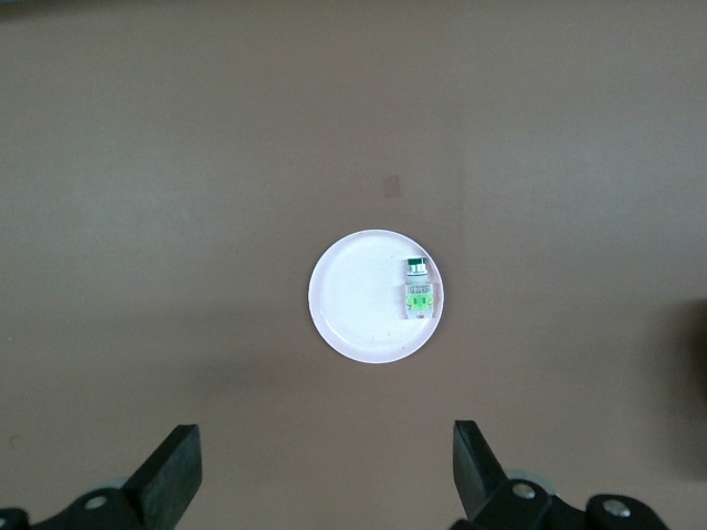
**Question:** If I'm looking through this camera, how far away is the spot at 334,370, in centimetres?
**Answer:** Approximately 61.4 centimetres.

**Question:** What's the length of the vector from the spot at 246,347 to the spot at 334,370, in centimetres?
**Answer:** Somewhere around 13.1 centimetres.

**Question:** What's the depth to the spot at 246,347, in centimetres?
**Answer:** Estimated at 61.9 centimetres.

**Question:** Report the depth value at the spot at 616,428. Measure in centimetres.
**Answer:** About 59.6 centimetres from the camera.

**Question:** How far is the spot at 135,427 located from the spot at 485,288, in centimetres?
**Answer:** approx 55.6 centimetres

